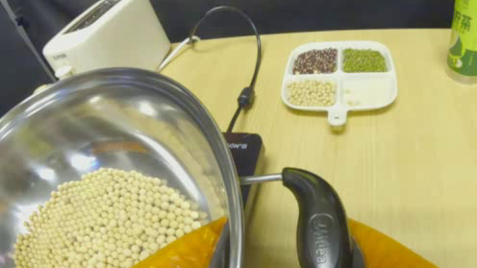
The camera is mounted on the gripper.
Quick one: the small divided dish at (364,87) wider than 300 millimeters?
[a] No
[b] Yes
Answer:
[a] No
If we moved the small divided dish at (364,87) instead of the camera, which way sideways would it need to go to be horizontally centred in the photo?
[a] right
[b] left
Answer:
[b] left
